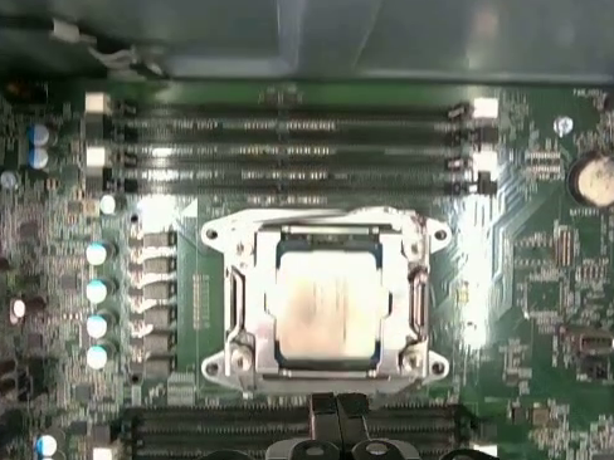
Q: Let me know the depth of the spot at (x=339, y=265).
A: approx. 20 cm
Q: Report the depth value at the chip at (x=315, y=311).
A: approx. 20 cm
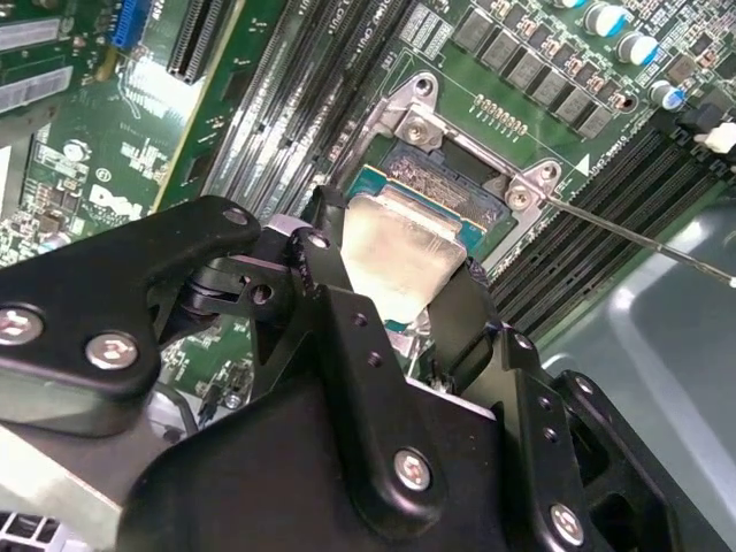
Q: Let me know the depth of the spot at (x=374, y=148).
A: approx. 16 cm
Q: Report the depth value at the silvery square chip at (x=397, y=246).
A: approx. 14 cm
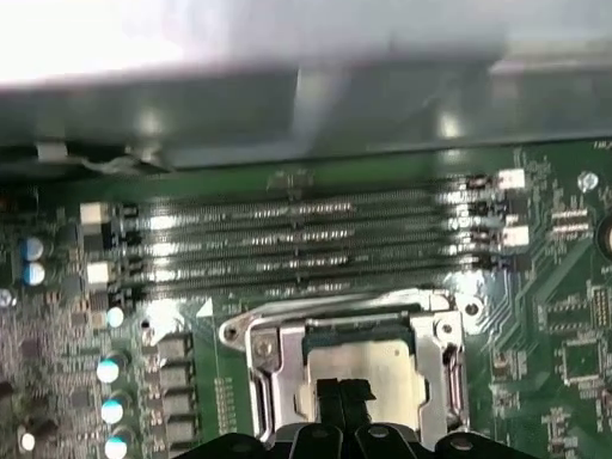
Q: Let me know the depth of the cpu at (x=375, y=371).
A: approx. 18 cm
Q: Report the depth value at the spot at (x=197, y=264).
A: approx. 18 cm
